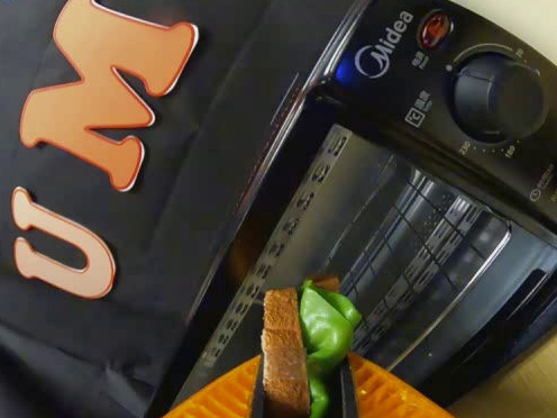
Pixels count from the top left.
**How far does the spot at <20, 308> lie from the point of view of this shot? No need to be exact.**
around 83cm

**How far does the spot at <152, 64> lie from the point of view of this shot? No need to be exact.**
around 56cm

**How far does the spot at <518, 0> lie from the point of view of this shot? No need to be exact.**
around 15cm

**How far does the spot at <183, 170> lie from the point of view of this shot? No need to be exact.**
around 64cm

